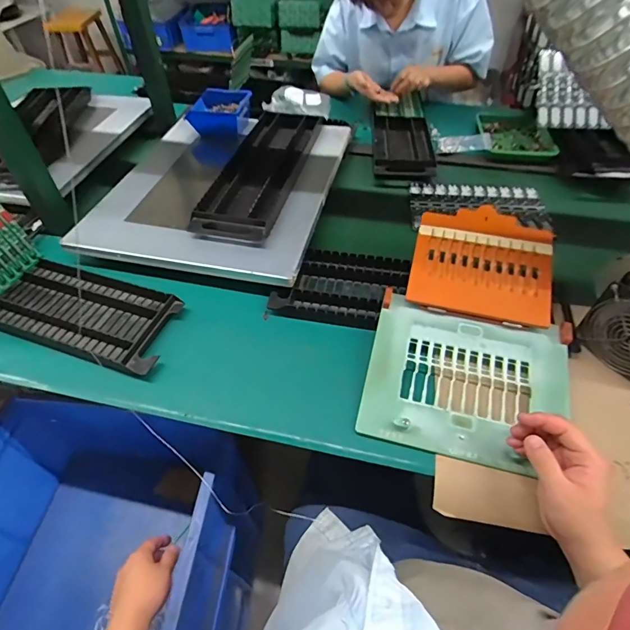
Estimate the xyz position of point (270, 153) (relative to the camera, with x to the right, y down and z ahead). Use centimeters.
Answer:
(-9.7, -35.0, 88.5)

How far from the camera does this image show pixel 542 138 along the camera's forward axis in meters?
0.96

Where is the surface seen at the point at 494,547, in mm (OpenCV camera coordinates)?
(282, 365, 641)

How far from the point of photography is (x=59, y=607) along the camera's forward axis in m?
0.72

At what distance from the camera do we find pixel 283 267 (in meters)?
0.65

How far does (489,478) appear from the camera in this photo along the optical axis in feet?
1.59

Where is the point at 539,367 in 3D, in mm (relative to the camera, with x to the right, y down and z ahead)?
(305, 71, 554)

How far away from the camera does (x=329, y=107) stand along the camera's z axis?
110.9 centimetres

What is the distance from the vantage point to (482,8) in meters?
1.05

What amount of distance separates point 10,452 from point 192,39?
249.7 centimetres

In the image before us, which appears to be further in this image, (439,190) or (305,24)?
(305,24)

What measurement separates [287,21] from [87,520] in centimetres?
263.0

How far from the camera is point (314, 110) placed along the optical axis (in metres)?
1.08

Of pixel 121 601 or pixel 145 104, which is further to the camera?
pixel 145 104

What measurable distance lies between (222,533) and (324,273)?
0.53m

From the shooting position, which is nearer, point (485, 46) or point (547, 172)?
point (547, 172)

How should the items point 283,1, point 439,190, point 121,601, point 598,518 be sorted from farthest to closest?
point 283,1, point 439,190, point 121,601, point 598,518

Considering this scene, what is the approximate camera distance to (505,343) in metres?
0.57

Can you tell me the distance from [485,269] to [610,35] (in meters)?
0.32

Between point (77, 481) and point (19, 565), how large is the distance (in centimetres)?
16.2

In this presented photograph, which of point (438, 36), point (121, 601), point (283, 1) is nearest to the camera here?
point (121, 601)

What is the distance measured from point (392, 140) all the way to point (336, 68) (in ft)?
1.25

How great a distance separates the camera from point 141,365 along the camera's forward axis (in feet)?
1.91
